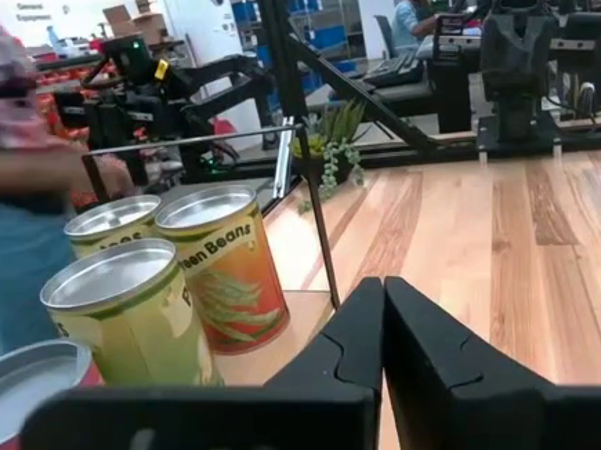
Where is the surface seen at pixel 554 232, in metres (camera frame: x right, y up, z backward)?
(0.266, -0.008, -0.444)

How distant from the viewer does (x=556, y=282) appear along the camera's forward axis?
0.371 meters

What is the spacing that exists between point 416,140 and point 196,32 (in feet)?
11.780

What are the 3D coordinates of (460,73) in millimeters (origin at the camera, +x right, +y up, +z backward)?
(358, 338, -964)

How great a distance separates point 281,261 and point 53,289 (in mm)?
302

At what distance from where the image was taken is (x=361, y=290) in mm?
95

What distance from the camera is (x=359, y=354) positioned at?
6.7 cm

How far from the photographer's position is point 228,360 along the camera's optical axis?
1.102 feet

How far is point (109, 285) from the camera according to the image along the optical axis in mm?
248

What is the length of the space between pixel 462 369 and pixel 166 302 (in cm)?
20.1

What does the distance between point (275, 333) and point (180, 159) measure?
2.250ft

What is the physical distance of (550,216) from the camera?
0.479 meters

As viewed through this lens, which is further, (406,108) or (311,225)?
(406,108)

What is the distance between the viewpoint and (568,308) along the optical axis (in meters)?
0.337

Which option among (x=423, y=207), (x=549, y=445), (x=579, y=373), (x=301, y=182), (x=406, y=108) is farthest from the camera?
(x=406, y=108)

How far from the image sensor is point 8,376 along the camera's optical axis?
0.711ft

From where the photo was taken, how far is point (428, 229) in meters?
0.513

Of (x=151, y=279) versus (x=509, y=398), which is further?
(x=151, y=279)

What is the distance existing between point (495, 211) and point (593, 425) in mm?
529

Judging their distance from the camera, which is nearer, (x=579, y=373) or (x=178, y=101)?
(x=579, y=373)

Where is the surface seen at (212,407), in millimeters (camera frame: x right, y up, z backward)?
(-7, -14, -34)

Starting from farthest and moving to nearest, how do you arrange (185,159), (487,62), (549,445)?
(185,159), (487,62), (549,445)

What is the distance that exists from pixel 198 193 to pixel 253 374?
0.134 metres
